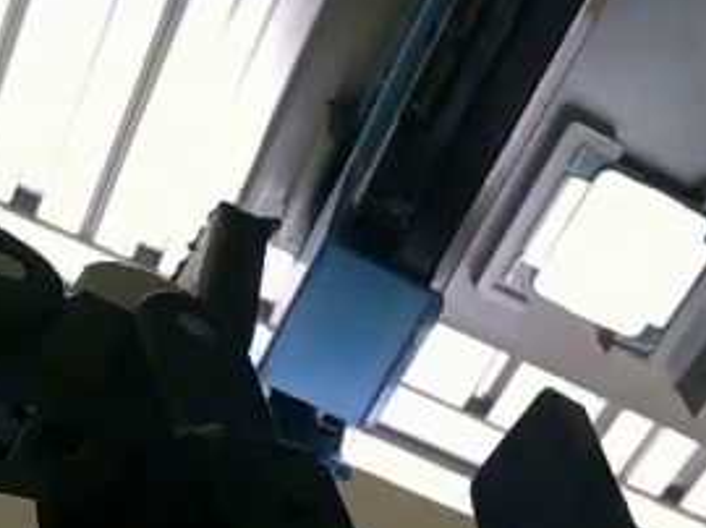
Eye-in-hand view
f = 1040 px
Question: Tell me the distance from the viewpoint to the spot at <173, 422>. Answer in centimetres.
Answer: Roughly 9.6 centimetres

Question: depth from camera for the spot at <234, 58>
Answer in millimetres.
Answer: Roughly 304 millimetres

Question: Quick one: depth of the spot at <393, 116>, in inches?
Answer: Roughly 6.2 inches

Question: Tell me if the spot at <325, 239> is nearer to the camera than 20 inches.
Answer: Yes

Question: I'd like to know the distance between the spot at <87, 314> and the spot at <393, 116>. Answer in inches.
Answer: Roughly 2.5 inches

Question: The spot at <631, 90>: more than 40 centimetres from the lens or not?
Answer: No

